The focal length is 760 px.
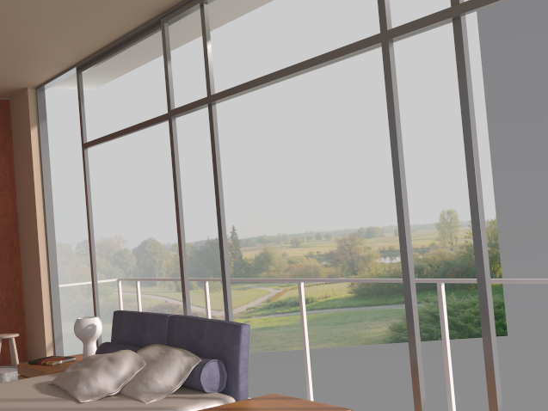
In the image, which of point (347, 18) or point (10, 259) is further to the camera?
point (347, 18)

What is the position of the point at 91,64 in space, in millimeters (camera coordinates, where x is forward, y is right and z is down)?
(6827, -1654, -1285)

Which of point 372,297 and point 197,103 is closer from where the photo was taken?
point 197,103

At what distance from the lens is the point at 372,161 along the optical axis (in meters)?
24.5

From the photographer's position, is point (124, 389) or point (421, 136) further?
point (421, 136)

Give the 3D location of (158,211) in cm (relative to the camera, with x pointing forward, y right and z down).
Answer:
(2473, -377, 18)

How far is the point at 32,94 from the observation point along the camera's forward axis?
7.80 metres

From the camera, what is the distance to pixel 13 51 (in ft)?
20.8

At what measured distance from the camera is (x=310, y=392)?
226 inches

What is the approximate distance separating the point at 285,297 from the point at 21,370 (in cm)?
1884

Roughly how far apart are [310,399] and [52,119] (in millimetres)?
21096

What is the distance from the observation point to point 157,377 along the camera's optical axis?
4.34m

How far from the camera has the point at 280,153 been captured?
24645 mm

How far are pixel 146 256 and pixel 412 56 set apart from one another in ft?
35.0

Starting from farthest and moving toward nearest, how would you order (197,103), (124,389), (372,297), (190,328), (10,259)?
(372,297) > (10,259) > (197,103) > (190,328) > (124,389)

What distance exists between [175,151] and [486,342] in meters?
2.89

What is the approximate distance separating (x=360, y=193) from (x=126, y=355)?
799 inches

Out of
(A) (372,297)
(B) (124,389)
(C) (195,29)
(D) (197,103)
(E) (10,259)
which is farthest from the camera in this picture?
(A) (372,297)

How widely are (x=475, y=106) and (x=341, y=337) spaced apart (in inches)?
332

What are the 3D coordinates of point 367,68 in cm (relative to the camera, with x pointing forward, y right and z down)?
(2464, 298, -438)

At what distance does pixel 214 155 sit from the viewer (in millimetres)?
5296

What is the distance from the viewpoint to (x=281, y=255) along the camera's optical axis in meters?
24.5

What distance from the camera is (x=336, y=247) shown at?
24493mm
